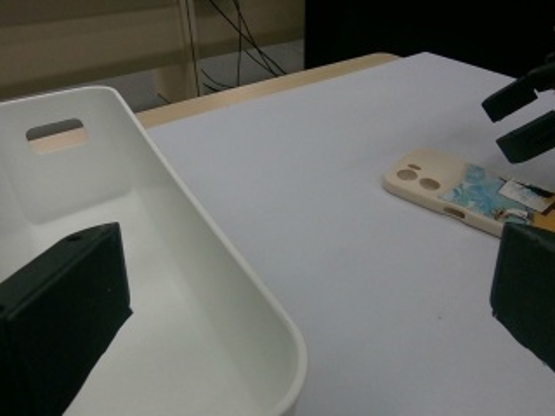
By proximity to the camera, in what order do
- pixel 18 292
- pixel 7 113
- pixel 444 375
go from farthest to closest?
1. pixel 7 113
2. pixel 444 375
3. pixel 18 292

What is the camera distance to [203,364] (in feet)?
0.69

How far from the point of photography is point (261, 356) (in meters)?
0.17

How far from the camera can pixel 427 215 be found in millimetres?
314

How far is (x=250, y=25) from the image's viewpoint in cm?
174.2

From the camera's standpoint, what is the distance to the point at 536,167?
1.213 ft

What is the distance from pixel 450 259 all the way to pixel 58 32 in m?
1.57

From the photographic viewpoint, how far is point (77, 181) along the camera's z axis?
31.1 cm

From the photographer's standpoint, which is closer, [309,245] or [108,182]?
[309,245]

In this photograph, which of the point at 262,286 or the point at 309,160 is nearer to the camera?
the point at 262,286

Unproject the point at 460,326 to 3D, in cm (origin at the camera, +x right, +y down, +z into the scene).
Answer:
(11.3, 7.3, 23.0)

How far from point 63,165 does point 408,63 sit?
0.54 m

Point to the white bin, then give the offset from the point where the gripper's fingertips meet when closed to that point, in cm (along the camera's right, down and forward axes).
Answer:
(137, 260), offset (-11.1, 3.1, 15.9)

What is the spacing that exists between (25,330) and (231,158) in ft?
1.09

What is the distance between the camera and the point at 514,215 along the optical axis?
295 mm

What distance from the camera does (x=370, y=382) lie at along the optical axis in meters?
0.20

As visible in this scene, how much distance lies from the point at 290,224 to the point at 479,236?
14.9 cm

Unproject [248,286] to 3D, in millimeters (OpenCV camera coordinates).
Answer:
(-11, 31, 147)
